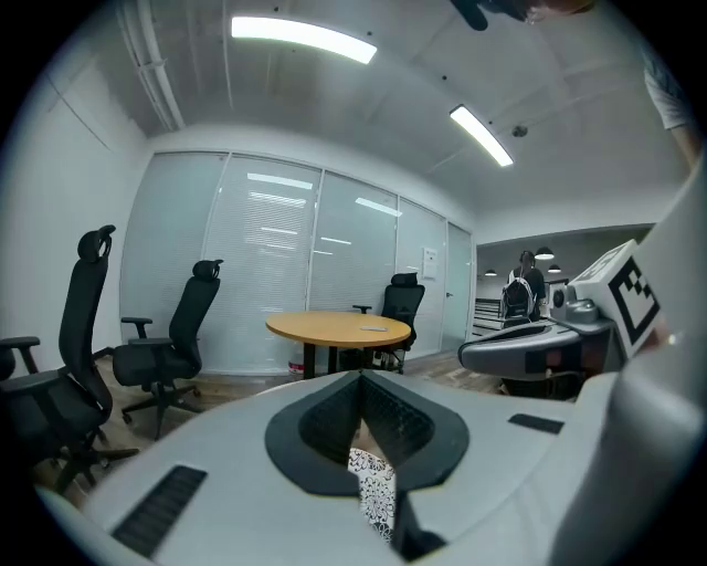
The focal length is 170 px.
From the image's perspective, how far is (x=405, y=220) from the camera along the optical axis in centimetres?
220.1

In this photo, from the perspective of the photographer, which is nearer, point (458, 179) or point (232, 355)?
point (232, 355)

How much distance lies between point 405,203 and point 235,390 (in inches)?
116.14

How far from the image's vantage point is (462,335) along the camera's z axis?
9.209 ft

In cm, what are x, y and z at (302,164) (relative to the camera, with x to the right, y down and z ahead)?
(-61.0, -138.0, 160.9)

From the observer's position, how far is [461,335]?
2.791 m

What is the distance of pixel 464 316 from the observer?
281.8 cm

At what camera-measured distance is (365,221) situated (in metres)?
1.937

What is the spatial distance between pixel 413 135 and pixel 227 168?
269.5 centimetres

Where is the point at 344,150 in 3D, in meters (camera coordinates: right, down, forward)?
(-0.152, -1.761, 1.837)

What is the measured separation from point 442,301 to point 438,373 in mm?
1171

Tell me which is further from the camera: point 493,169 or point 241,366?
point 493,169

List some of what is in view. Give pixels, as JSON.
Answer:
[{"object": "cushion", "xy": [373, 485]}, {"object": "backpack", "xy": [519, 292]}]

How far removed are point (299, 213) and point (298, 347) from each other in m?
1.416

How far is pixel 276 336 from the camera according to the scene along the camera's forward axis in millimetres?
1554

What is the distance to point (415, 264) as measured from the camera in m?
2.259

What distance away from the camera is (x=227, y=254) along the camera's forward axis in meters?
1.361

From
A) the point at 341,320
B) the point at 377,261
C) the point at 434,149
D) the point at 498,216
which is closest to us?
the point at 341,320
